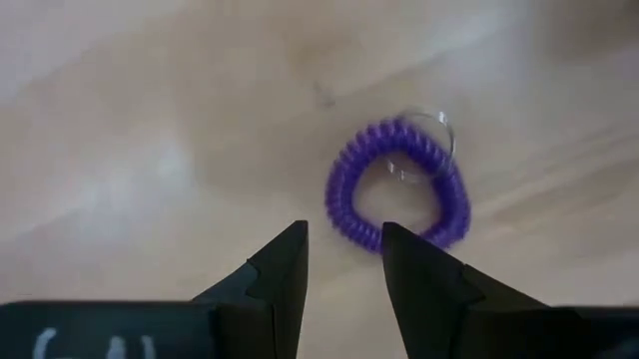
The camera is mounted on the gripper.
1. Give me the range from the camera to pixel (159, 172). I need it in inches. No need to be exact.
5in
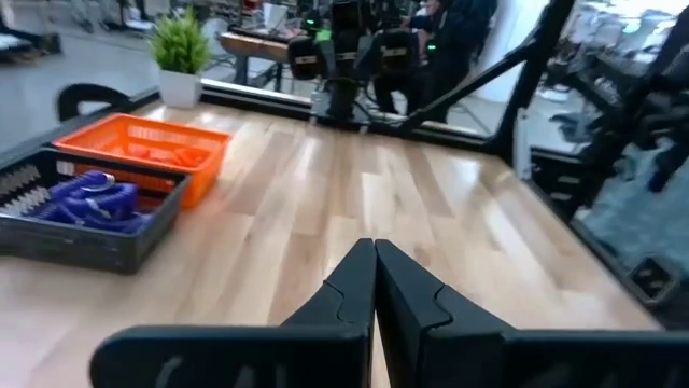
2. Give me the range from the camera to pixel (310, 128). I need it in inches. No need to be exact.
28in
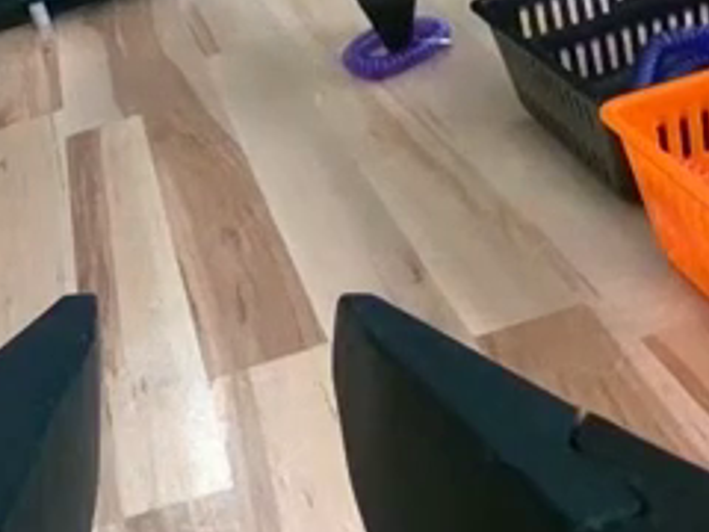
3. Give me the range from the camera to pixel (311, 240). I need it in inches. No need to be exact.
15in
